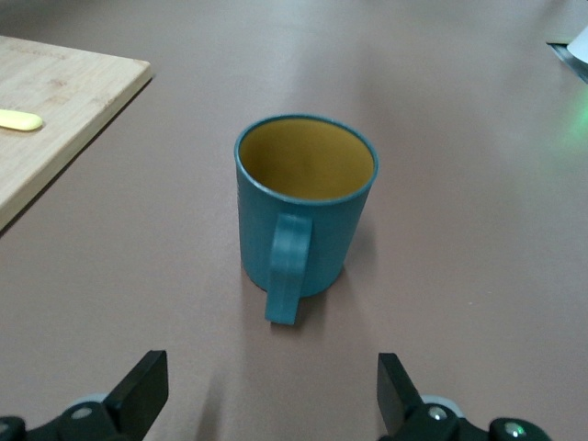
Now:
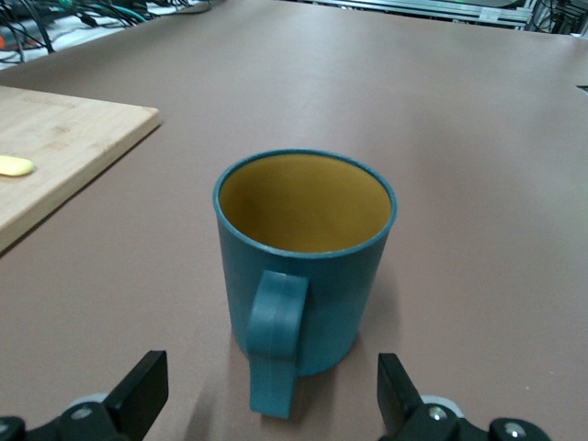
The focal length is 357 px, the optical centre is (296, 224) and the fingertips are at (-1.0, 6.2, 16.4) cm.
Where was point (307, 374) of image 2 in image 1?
[305, 295]
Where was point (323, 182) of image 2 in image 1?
[319, 142]
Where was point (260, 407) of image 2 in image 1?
[273, 316]
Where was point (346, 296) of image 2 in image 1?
[338, 234]
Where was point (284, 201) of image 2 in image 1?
[289, 157]
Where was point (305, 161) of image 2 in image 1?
[305, 124]
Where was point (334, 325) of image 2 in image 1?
[328, 257]
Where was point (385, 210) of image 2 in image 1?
[369, 167]
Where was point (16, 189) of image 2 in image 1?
[30, 144]
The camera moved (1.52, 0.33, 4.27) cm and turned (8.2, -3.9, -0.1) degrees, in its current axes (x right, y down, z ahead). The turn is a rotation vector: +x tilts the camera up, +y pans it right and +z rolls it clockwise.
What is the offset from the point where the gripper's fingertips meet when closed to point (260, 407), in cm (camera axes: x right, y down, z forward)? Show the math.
In image 1: (273, 316)
Lens distortion: small
With the camera's turn undone = (273, 316) rotated by (-8.2, 3.9, 0.1) degrees = (297, 373)
Disparity in x = 297 - 260 = 37 px
Pixels from centre = 297 - 296 = 1 px
Depth = (focal length * move right - pixels from centre * move ahead) / disparity = (357 * 1.52 - 1 * 4.27) / 37 = (542.64 - 4.27) / 37 = 538.37 / 37 = 14.6 cm
Right of the camera = (x - centre x) * depth / focal length = (260 - 296) * 14.6 / 357 = -1.5 cm
Down from the camera = (y - centre y) * depth / focal length = (407 - 224) * 14.6 / 357 = 7.5 cm
From the fingertips = (right, down, depth) - fingertips = (-1.5, 7.5, 14.6) - (-1.0, 6.2, 16.4) = (-0.5, 1.3, -1.8) cm
Is that point where the fingertips would close? maybe
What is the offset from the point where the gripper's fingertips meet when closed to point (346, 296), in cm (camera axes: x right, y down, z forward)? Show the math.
In image 1: (338, 234)
Lens distortion: small
With the camera's turn undone = (338, 234) rotated by (-8.2, 3.9, 0.1) degrees = (364, 286)
Disparity in x = 364 - 346 = 18 px
Pixels from centre = 364 - 296 = 68 px
Depth = (focal length * move right - pixels from centre * move ahead) / disparity = (357 * 1.52 - 68 * 4.27) / 18 = (542.64 - 290.36) / 18 = 252.28 / 18 = 14.0 cm
Right of the camera = (x - centre x) * depth / focal length = (346 - 296) * 14.0 / 357 = 2.0 cm
Down from the camera = (y - centre y) * depth / focal length = (296 - 224) * 14.0 / 357 = 2.8 cm
From the fingertips = (right, down, depth) - fingertips = (2.0, 2.8, 14.0) - (-1.0, 6.2, 16.4) = (3.0, -3.4, -2.4) cm
Is that point where the fingertips would close? no
